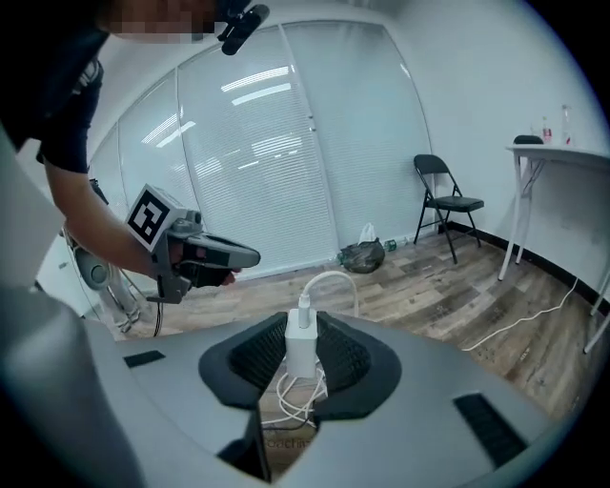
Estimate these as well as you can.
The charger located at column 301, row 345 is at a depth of 9.1 cm.
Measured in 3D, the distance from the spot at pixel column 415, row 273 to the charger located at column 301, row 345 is 110.6 cm.
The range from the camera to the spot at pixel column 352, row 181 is 111.2 cm.
